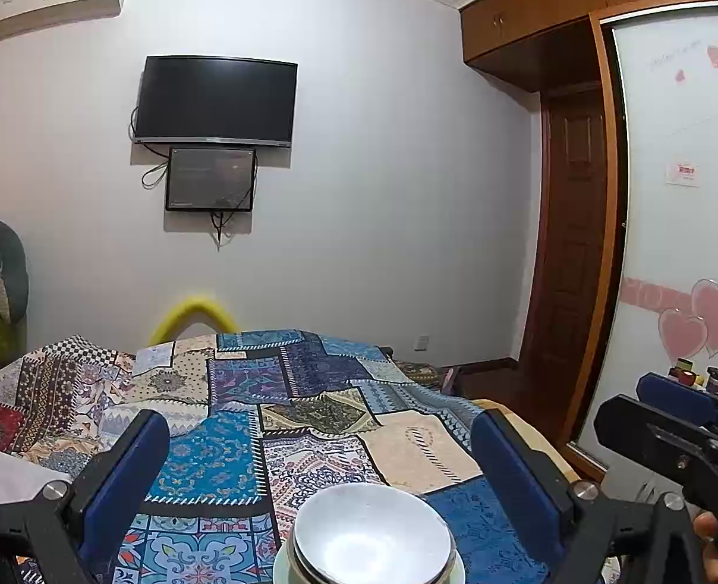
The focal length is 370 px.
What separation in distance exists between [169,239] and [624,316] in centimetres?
198.3

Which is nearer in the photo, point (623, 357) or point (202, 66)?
point (623, 357)

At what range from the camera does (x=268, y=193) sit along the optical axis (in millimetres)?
1640

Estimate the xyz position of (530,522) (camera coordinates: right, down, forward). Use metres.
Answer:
(0.049, 0.062, 0.078)

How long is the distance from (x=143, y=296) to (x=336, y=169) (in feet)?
3.660

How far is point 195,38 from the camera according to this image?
52.12 inches

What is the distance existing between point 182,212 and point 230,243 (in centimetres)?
27.5

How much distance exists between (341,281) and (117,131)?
4.432ft

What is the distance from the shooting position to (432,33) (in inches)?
71.06

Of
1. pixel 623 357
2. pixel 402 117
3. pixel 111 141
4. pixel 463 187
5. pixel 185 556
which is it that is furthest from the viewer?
pixel 463 187

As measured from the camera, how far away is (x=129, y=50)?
1204 millimetres

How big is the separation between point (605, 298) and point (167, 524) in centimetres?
154.2

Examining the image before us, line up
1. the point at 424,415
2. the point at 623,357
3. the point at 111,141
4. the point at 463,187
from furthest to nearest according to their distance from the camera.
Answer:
the point at 463,187
the point at 111,141
the point at 623,357
the point at 424,415

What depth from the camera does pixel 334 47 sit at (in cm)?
160.6

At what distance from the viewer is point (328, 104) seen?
1.664m

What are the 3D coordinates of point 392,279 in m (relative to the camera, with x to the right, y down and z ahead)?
(0.184, -0.067, 2.000)

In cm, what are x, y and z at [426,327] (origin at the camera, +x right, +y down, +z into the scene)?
(40.7, 20.9, 216.5)

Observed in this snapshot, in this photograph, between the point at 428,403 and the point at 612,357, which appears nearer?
the point at 428,403

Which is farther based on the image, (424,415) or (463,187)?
(463,187)

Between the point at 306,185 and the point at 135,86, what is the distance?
99.1 cm

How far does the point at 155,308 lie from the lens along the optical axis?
1.519 meters

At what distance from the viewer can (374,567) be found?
0.276m

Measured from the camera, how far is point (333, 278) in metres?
1.856
